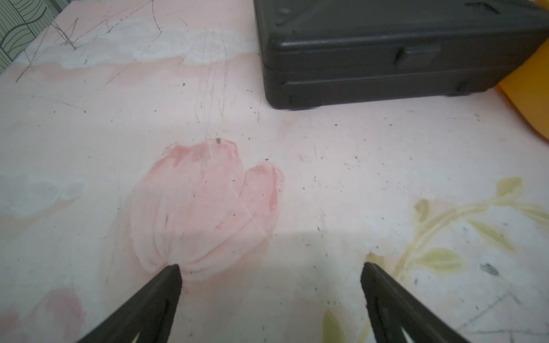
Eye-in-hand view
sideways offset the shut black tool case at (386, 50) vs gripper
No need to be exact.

Right: 86 mm

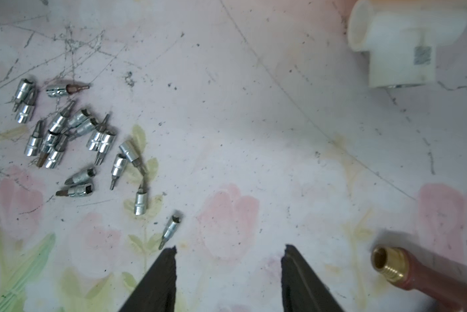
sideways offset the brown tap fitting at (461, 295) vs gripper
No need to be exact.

Right: 172 mm

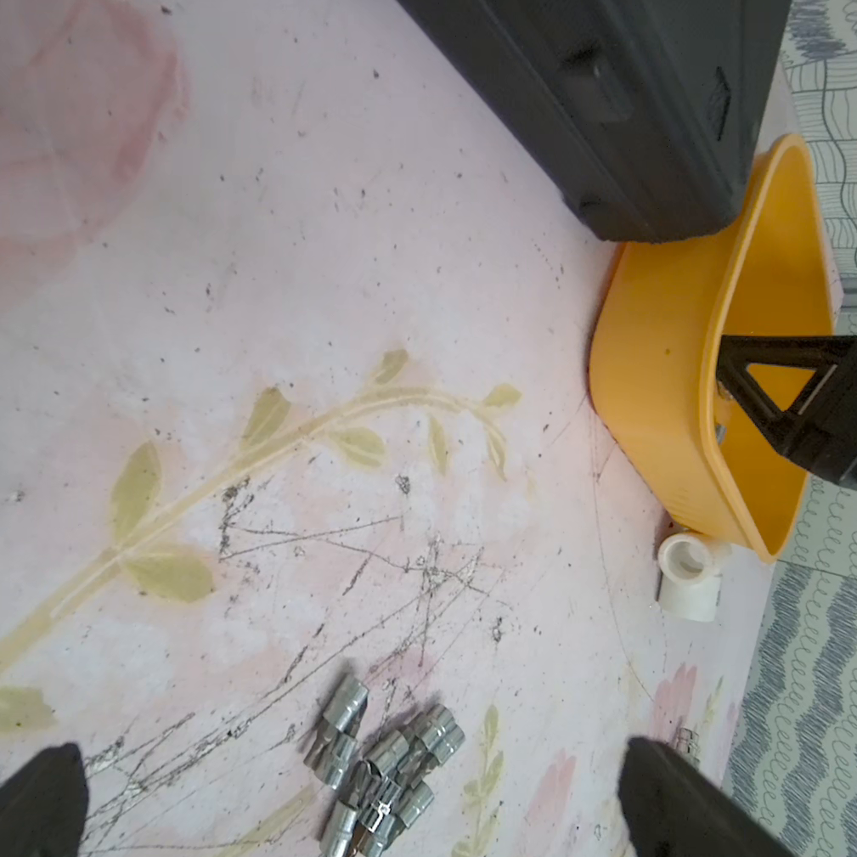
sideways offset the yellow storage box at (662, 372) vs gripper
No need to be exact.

Right: 147 mm

